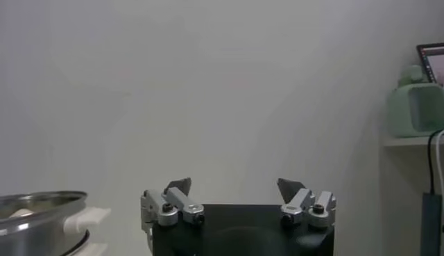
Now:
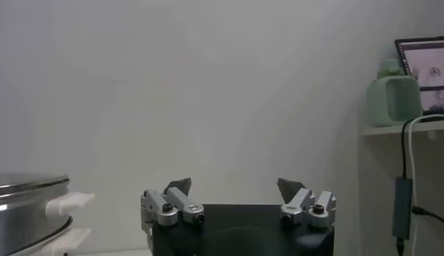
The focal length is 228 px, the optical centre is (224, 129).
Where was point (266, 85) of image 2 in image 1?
[280, 95]
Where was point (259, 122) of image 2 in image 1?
[274, 134]
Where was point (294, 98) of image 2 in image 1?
[310, 108]
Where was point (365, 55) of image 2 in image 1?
[384, 62]
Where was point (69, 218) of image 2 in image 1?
[86, 232]
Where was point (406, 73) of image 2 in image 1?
[430, 80]
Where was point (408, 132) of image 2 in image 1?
[435, 145]
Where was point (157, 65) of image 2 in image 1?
[172, 78]
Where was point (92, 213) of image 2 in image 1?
[109, 225]
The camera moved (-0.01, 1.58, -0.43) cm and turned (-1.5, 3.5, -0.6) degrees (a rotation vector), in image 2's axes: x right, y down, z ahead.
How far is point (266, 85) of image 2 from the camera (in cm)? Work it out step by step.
In image 1: (280, 95)
Lens distortion: small
Without the rotation = (280, 95) rotated by (1.5, -3.5, 0.6) degrees = (266, 90)
Shift in y = 90 - 85 = 5 px, too small to triangulate
Estimated depth ≈ 63.0 cm
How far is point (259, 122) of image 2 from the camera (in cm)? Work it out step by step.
In image 1: (274, 134)
Lens distortion: small
Without the rotation = (274, 134) rotated by (1.5, -3.5, 0.6) degrees = (260, 128)
Shift in y = 128 - 122 = 6 px, too small to triangulate
Estimated depth ≈ 62.5 cm
